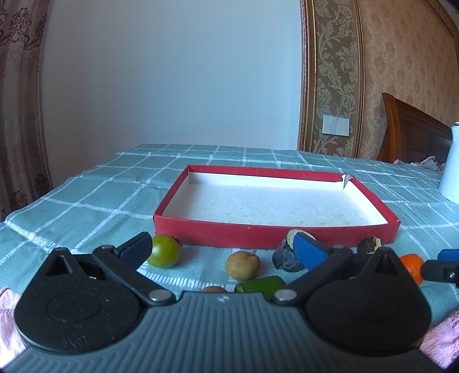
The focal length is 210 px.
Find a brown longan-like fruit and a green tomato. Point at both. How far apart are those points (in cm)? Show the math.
Brown longan-like fruit: at (243, 264), depth ≈ 17.6 cm
Green tomato: at (164, 251), depth ≈ 18.3 cm
Gap across the image ≈ 7.2 cm
Depth gap = 18.3 - 17.6 = 0.7 cm
Total distance = √(gap across the image² + depth gap²) = √(7.2² + 0.7²) = 7.2 cm
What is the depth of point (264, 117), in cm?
91.5
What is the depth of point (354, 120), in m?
0.920
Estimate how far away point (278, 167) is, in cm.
52.6
